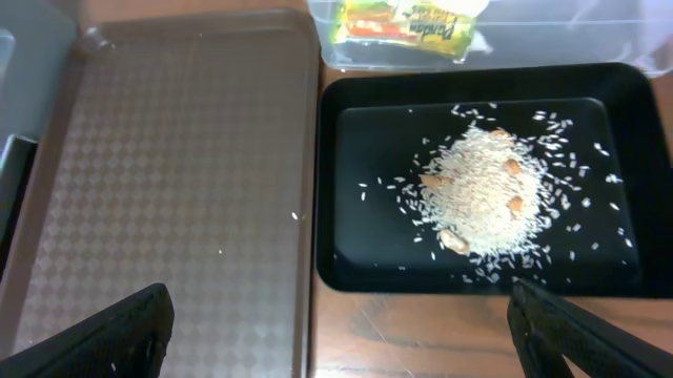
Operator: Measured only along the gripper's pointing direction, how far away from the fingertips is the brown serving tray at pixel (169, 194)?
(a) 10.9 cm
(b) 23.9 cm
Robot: (b) 23.9 cm
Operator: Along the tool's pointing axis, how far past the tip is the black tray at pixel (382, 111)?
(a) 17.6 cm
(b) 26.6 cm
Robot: (b) 26.6 cm
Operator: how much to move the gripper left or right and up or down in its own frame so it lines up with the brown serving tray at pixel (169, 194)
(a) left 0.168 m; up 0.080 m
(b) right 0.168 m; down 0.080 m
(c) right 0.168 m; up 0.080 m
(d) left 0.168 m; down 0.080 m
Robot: (d) left 0.168 m; down 0.080 m
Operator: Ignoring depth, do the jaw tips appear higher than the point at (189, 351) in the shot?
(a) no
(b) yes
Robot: (b) yes
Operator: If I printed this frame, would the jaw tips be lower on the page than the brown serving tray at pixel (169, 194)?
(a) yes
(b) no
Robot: (a) yes
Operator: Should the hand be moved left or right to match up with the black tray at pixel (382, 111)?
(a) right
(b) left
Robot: (a) right
